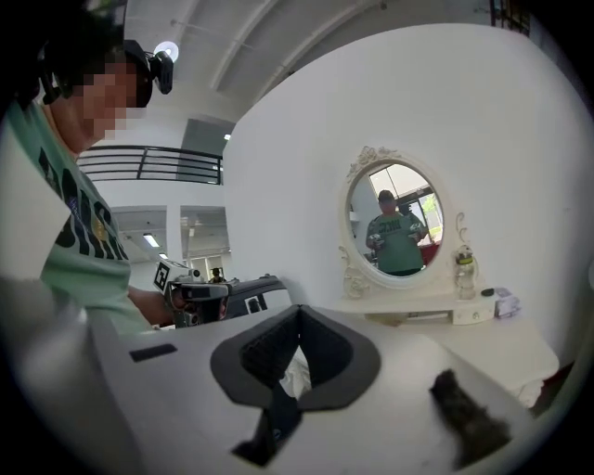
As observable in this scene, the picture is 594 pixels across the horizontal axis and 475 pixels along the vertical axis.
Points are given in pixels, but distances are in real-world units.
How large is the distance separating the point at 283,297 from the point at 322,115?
1283 mm

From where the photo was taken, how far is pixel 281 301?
867 mm

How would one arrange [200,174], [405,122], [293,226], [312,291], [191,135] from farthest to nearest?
[191,135] → [200,174] → [293,226] → [312,291] → [405,122]

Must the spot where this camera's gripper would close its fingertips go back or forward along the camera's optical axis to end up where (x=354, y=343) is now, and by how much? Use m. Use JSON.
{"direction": "back", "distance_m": 0.049}

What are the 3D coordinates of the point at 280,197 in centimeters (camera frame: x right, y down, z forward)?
(-16.3, -33.5, 115.1)

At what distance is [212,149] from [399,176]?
420.0 cm

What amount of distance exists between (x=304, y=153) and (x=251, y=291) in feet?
3.24

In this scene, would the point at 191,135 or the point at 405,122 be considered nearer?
the point at 405,122

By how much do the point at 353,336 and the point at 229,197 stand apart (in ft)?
7.95

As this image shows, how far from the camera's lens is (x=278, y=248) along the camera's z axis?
47.18 inches

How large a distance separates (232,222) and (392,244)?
2.03 m

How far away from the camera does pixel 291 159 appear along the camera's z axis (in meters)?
1.03

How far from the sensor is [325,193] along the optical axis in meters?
0.84

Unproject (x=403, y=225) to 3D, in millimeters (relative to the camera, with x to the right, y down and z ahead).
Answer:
(486, -52, 578)

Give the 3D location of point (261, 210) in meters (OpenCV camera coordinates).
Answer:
(-0.393, -0.271, 1.380)

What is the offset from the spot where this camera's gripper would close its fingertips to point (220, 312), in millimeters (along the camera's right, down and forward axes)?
(-174, 118, 167)

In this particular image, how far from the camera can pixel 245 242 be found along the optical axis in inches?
65.89

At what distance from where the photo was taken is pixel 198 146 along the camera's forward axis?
2.75 meters

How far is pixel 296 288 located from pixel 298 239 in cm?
38.6

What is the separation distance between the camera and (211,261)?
4642 mm

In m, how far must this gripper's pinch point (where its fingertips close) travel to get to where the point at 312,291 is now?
0.92

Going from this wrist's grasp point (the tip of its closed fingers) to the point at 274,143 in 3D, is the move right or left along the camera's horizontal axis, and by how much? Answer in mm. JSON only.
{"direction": "left", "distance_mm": 243}

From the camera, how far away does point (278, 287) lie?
900 millimetres

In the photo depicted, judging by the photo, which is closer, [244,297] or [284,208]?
[244,297]

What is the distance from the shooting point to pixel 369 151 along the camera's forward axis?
600 millimetres

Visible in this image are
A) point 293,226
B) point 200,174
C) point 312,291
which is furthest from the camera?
point 200,174

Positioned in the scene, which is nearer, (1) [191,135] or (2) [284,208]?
(2) [284,208]
